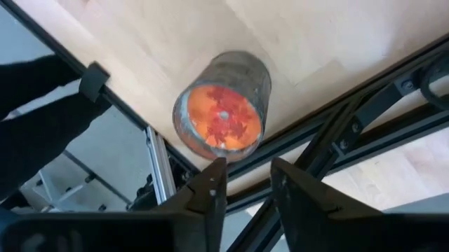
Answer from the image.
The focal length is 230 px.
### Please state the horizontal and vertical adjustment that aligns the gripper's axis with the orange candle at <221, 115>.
14 mm left, then 2 mm up.

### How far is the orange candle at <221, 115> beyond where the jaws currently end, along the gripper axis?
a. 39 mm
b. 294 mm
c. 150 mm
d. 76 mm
d.

